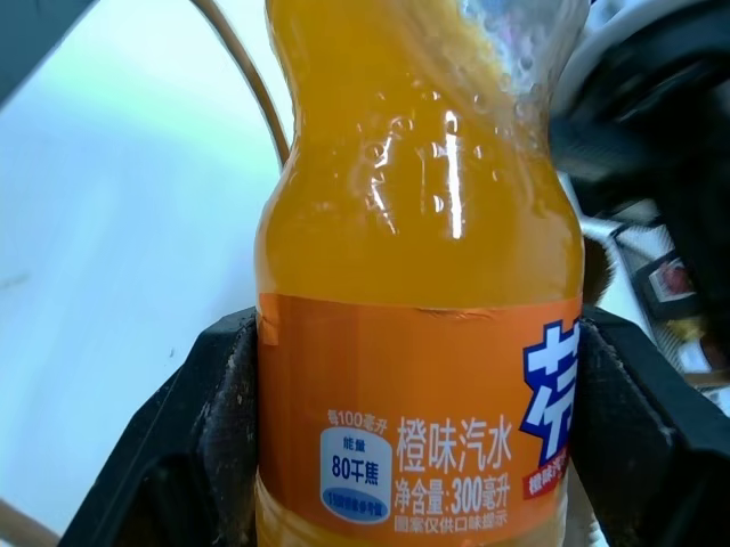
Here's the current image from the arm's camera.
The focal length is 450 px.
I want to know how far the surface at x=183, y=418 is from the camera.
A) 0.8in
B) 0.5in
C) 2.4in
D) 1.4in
C) 2.4in
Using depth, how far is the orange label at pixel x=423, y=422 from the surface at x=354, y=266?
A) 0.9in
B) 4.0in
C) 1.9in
A) 0.9in
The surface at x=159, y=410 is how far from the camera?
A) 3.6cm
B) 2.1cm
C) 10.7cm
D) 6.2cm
D) 6.2cm
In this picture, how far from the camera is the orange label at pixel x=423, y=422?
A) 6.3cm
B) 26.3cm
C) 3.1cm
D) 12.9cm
A) 6.3cm
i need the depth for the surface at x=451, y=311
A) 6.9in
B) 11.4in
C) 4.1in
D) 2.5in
D) 2.5in
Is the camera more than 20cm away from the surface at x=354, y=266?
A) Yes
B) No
B) No
